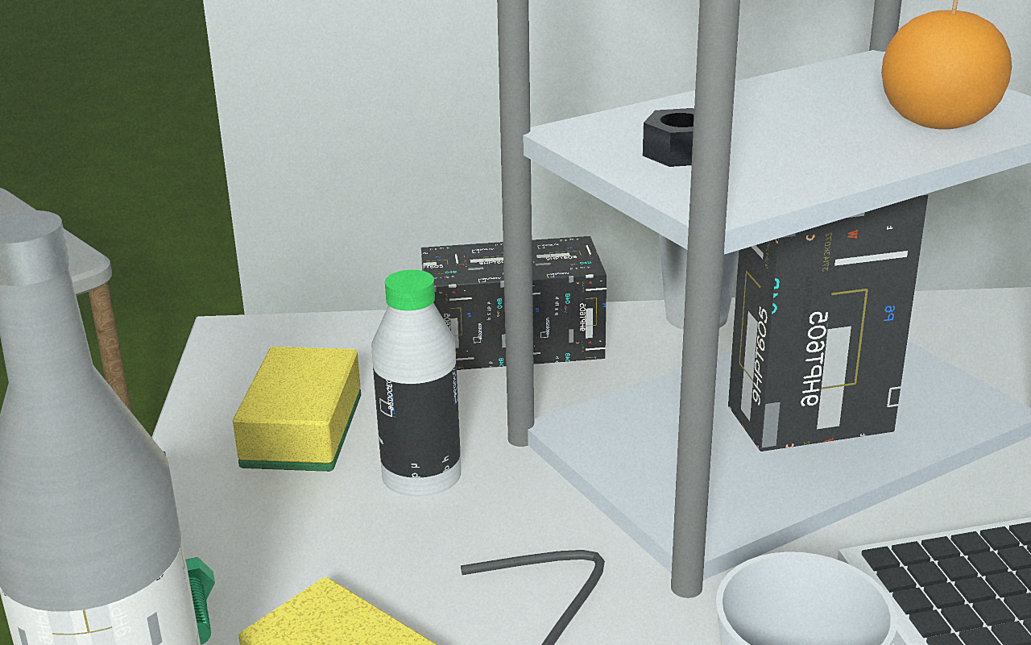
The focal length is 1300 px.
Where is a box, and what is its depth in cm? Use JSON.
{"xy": [555, 300], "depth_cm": 95.9}
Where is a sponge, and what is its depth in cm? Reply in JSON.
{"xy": [298, 409], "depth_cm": 86.0}
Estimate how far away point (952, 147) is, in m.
0.750
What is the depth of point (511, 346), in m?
0.850
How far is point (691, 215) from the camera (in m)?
0.639
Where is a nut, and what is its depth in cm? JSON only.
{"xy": [669, 136], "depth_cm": 72.3}
